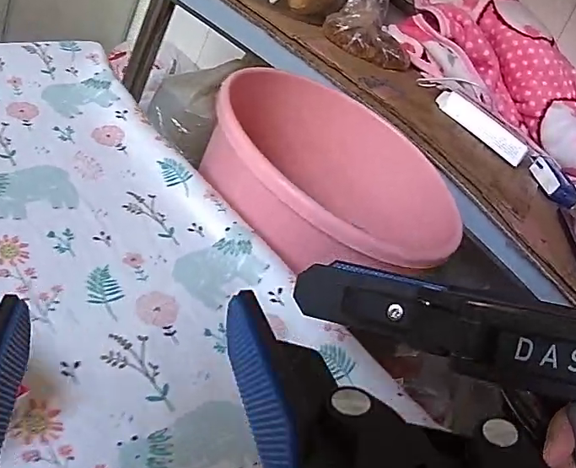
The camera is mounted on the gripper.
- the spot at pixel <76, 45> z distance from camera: 369 millimeters.
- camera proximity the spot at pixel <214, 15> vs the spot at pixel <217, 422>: The spot at pixel <217, 422>.
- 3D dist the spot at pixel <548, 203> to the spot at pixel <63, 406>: 574 millimeters.
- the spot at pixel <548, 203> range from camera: 579 millimeters.
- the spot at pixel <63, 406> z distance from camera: 187 millimeters.
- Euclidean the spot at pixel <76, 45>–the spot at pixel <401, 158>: 310 millimeters.
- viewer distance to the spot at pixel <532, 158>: 656 millimeters.
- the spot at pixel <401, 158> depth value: 489 millimeters.
